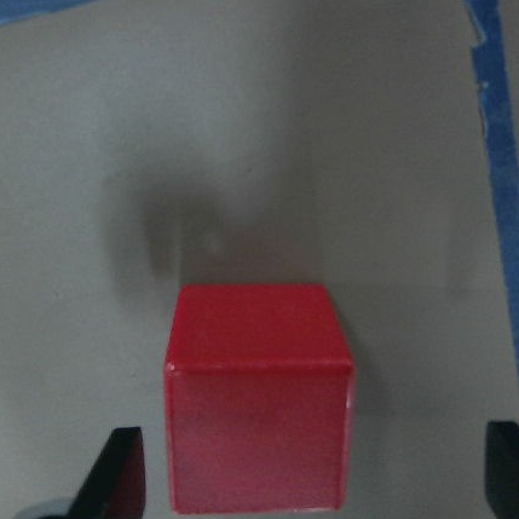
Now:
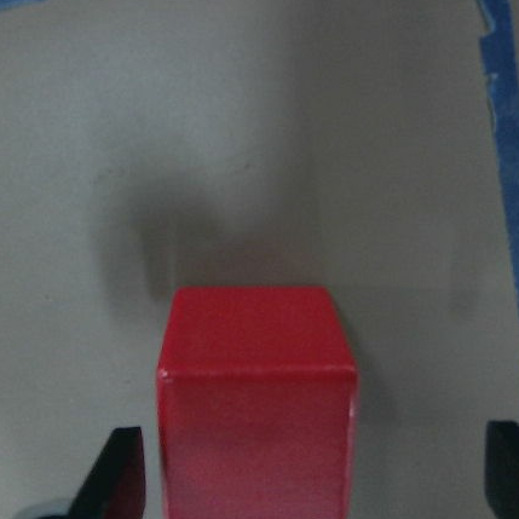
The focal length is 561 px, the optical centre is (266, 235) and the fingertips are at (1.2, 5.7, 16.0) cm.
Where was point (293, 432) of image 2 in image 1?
[293, 423]
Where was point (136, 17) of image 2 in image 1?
[144, 28]
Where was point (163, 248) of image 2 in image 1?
[169, 248]
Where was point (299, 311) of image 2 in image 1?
[298, 308]
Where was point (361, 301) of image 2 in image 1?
[357, 298]
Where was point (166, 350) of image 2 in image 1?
[172, 345]
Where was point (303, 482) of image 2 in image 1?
[302, 470]
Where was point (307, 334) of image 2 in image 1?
[307, 330]
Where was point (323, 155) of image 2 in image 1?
[322, 159]
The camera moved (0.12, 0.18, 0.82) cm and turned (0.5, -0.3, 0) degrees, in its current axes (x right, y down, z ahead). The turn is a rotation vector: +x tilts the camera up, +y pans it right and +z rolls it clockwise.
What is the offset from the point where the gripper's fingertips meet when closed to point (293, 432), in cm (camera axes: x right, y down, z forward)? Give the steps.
Match in image 1: (293, 423)
Lens distortion: small
With the camera's turn undone = (293, 423) rotated by (-0.5, 0.3, 0) degrees = (296, 429)
Shift in x = 296 - 293 = 3 px, too small to triangulate
Depth by eye ~ 13.7 cm
Right of the camera = (x - centre x) * depth / focal length = (293 - 266) * 13.7 / 561 = 0.7 cm
Down from the camera = (y - centre y) * depth / focal length = (432 - 235) * 13.7 / 561 = 4.8 cm
From the fingertips = (right, down, depth) - fingertips = (0.7, 4.8, 13.7) - (1.2, 5.7, 16.0) = (-0.5, -0.9, -2.3) cm
Between the fingers? maybe
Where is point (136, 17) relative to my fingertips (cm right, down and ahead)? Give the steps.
Match in image 1: (144, 28)
Lens distortion: small
With the camera's turn undone = (144, 28) rotated by (-0.5, 0.3, 0) degrees = (147, 34)
Shift in y = 34 - 17 = 17 px
Pixels from centre = 34 - 235 = -201 px
Depth = (focal length * move down - pixels from centre * move ahead) / shift = (561 * 0.18 - (-201) * 0.82) / 17 = (100.98 - (-164.82)) / 17 = 265.8 / 17 = 15.6 cm
Right of the camera = (x - centre x) * depth / focal length = (136 - 266) * 15.6 / 561 = -3.6 cm
Down from the camera = (y - centre y) * depth / focal length = (17 - 235) * 15.6 / 561 = -6.1 cm
From the fingertips = (right, down, depth) - fingertips = (-3.6, -6.1, 15.6) - (1.2, 5.7, 16.0) = (-4.8, -11.8, -0.4) cm
Between the fingers? no
